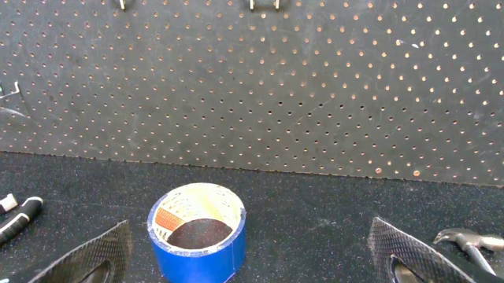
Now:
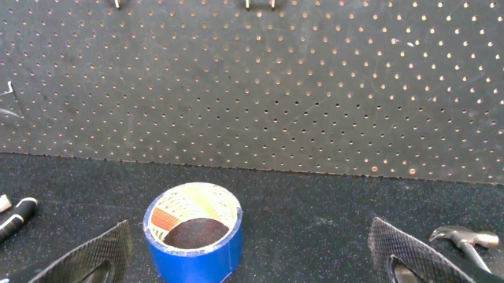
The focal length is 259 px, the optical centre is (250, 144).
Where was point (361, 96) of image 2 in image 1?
[365, 97]
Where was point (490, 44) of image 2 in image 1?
[496, 45]
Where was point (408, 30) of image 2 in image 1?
[413, 31]
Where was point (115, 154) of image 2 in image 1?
[119, 154]
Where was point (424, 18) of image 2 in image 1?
[429, 19]
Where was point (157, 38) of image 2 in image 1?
[161, 40]
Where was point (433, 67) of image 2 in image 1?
[438, 68]
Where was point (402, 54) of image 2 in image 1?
[406, 55]
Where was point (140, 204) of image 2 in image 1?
[144, 204]
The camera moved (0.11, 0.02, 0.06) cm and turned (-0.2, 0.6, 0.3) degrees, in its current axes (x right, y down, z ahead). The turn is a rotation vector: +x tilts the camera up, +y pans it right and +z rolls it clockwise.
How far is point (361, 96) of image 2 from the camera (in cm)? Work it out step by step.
Same point in image 1: (365, 97)
Lens distortion: small
Corrected for the turn = (365, 97) rotated by (0.2, -0.6, -0.3) degrees = (362, 96)
Disparity in x = 362 - 361 = 1 px, too small to triangulate
Depth by eye ≈ 32.5 cm
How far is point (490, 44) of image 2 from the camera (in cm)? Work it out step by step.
Same point in image 1: (496, 45)
Lens distortion: small
Corrected for the turn = (496, 45) rotated by (0.2, -0.6, -0.3) degrees = (491, 44)
Disparity in x = 491 - 490 = 1 px, too small to triangulate
Depth by eye ≈ 28.6 cm
